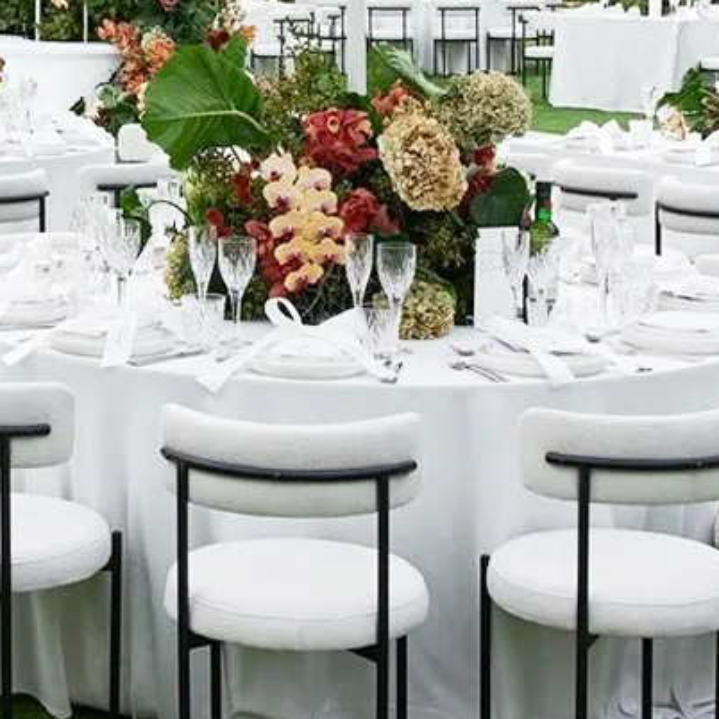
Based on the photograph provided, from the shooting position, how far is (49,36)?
10.6 meters

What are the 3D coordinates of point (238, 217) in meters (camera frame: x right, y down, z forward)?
(-0.26, -0.31, 4.72)

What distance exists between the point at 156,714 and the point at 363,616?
32.2 inches

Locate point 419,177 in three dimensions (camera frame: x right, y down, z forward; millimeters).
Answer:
(124, -375, 4520)

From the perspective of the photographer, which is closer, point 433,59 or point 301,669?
point 301,669

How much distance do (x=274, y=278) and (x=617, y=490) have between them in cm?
118

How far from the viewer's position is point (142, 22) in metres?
10.4

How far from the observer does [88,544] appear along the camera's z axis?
4.18 meters

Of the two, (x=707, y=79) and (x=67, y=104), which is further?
(x=707, y=79)

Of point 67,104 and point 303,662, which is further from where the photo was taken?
point 67,104

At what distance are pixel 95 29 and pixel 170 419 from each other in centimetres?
700

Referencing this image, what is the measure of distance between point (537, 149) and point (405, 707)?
5.07m

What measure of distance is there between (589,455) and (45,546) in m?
1.09

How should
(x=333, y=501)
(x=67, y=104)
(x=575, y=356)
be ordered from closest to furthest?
(x=333, y=501) < (x=575, y=356) < (x=67, y=104)

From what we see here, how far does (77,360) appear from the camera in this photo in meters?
4.42

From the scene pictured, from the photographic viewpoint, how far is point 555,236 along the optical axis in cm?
481

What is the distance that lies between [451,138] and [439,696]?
116 centimetres

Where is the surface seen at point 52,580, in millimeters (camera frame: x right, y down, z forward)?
(-576, 415, 4113)

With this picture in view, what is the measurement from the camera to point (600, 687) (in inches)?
172

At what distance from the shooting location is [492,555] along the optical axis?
13.4 feet

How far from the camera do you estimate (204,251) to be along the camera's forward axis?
4.59 meters

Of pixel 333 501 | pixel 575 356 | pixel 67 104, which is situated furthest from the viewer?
pixel 67 104

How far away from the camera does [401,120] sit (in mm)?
4517
